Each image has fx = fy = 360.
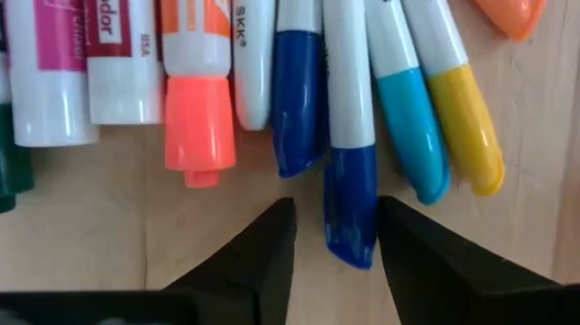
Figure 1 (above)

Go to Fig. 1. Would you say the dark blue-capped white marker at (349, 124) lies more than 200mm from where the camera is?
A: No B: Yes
A
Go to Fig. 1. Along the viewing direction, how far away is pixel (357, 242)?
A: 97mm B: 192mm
A
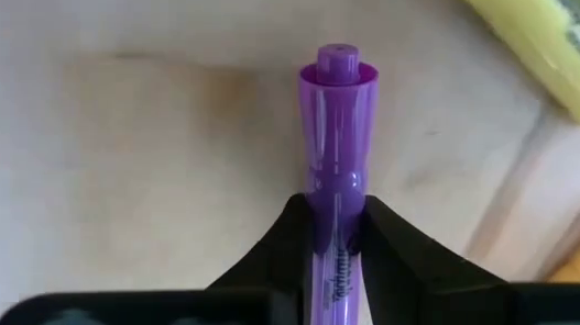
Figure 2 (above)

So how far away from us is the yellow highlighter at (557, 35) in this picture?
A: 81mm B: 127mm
A
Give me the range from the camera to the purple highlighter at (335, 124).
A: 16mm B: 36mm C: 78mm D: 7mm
C
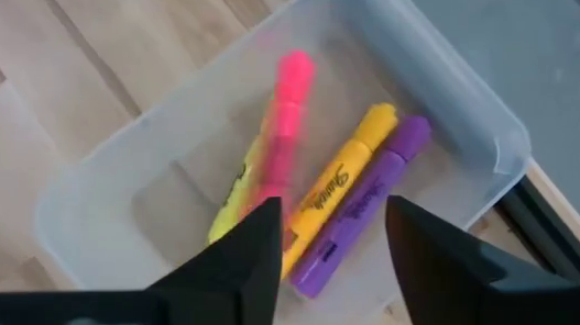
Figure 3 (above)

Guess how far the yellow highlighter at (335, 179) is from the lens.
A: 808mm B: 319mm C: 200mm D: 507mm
C
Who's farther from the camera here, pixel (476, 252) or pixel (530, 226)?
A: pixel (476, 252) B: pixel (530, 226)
B
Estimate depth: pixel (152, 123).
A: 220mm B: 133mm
A
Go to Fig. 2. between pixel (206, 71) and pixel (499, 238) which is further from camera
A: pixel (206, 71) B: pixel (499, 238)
B
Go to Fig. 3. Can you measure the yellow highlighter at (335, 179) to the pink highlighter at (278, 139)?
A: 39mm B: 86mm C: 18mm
A
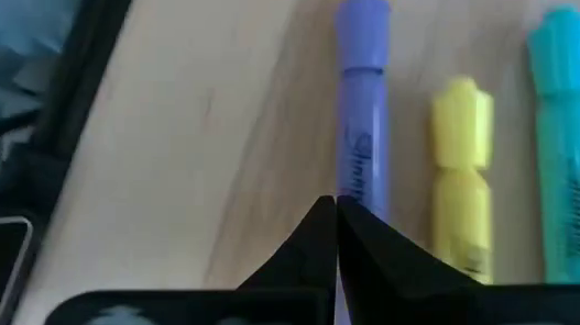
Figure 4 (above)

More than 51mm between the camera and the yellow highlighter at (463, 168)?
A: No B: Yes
B
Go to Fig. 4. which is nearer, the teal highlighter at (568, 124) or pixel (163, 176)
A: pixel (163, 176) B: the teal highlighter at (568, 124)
B
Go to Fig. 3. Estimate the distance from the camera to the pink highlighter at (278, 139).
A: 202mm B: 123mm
A
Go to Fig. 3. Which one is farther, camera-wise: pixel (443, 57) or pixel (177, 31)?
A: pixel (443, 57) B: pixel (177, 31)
B
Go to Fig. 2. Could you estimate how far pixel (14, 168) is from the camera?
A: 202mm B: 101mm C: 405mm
B
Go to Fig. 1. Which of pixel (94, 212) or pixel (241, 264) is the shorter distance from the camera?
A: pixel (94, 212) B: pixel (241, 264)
B
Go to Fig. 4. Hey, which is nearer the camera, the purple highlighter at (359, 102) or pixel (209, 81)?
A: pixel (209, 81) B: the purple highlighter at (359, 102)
B
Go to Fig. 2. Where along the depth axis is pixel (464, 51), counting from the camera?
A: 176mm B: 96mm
B
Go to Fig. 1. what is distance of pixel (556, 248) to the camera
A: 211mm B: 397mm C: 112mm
C
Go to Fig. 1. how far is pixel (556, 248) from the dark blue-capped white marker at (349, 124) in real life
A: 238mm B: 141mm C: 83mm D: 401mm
C
